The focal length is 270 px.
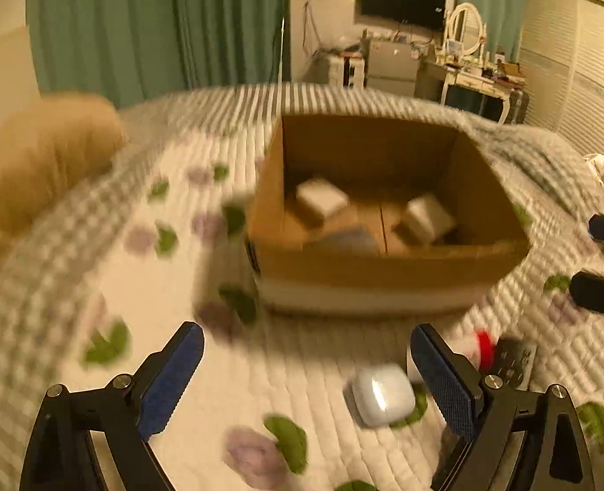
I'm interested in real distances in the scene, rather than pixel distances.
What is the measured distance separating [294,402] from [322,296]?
0.283 feet

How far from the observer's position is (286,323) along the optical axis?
23.3cm

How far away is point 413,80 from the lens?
1.674m

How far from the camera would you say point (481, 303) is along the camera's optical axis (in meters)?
0.241

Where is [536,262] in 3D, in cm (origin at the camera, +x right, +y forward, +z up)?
(26.8, 22.1, -1.8)

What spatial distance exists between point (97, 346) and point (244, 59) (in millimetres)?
2370

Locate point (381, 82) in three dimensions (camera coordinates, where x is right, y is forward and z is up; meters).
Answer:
(0.579, 1.664, 1.206)

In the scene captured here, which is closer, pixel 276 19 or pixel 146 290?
pixel 146 290

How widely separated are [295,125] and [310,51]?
2087mm

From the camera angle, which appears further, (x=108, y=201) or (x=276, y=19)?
(x=276, y=19)

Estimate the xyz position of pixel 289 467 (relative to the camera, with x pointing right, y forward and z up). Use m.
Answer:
(-0.009, 0.137, -0.150)

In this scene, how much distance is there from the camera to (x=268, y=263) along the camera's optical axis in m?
0.167

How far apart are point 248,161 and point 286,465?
370 mm

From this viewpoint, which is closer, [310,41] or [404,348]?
[404,348]

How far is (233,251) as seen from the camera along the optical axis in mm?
275

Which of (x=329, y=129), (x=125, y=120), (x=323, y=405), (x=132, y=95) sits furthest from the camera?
(x=132, y=95)

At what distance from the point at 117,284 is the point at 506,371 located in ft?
1.076

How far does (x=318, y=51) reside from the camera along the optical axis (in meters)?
1.769

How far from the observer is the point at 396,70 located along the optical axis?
1607 mm

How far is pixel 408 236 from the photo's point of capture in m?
0.295

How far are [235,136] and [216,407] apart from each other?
16.16 inches

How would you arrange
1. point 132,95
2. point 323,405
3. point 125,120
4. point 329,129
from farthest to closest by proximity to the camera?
point 132,95
point 125,120
point 329,129
point 323,405

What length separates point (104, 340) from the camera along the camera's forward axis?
5.25 inches
